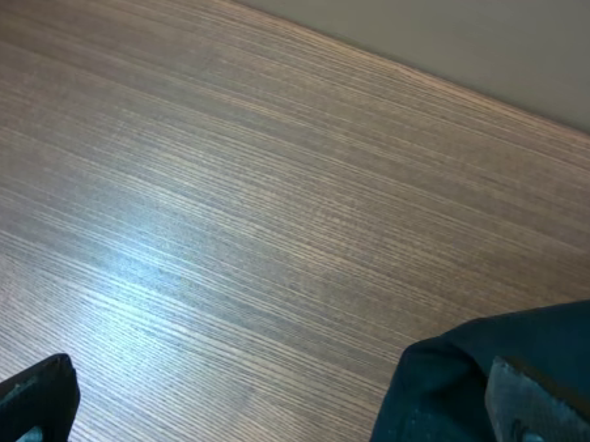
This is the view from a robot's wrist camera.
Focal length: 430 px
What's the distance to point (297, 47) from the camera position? 36.5 centimeters
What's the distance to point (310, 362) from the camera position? 26.7 centimeters
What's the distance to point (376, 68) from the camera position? 35.8 centimeters
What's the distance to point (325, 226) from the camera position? 30.3 centimeters
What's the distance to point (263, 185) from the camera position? 31.5 centimeters
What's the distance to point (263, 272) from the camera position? 28.9 centimeters
